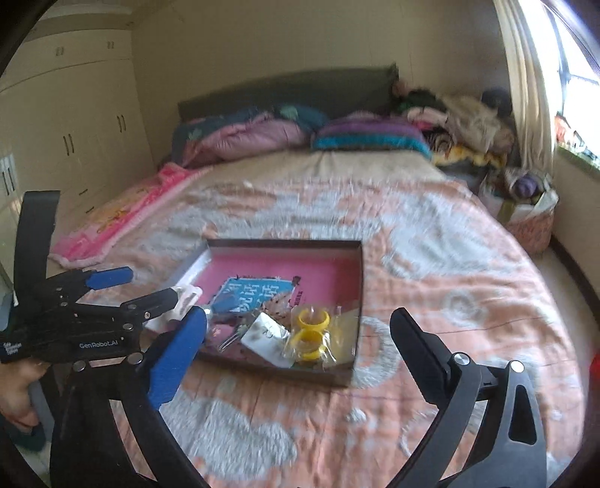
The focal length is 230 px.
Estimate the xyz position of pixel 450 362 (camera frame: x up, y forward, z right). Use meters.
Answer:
(-0.043, 0.064, 0.057)

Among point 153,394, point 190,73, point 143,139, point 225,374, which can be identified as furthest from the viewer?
point 143,139

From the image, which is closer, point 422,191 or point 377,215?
point 377,215

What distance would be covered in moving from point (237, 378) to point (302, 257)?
0.747 ft

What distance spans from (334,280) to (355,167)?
24.80 inches

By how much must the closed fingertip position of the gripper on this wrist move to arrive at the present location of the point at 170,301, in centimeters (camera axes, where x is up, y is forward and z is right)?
(-0.8, 3.3, -10.4)

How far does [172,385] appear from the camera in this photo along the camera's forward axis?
70 millimetres

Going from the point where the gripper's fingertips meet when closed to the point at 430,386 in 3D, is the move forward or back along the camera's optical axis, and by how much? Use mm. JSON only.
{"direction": "back", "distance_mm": 64}

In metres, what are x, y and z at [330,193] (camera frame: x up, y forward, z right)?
(0.147, 0.633, 0.091)

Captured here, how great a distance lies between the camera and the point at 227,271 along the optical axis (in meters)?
0.396

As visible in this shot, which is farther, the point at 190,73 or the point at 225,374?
the point at 190,73

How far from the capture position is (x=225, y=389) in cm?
21.5

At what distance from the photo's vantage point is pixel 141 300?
0.449ft

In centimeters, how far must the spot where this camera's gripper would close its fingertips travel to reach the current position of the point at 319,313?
13.9

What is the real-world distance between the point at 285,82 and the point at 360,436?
88.70 inches

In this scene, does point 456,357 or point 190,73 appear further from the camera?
point 190,73

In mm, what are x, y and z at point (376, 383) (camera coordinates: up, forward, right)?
(-144, 200, 81)

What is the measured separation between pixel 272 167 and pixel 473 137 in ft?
4.334

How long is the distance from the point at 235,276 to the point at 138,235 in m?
0.462

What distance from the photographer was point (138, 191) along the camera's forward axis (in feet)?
3.741

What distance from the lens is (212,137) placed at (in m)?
1.170

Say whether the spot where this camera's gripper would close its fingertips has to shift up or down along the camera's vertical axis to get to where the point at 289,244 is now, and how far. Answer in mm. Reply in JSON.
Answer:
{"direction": "up", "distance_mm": 39}

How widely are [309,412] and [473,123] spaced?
172.2cm

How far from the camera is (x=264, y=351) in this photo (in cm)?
22.4

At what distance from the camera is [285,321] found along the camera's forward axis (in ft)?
0.833

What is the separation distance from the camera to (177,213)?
67.7 cm

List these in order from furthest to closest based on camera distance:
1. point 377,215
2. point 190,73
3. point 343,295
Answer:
point 190,73, point 377,215, point 343,295
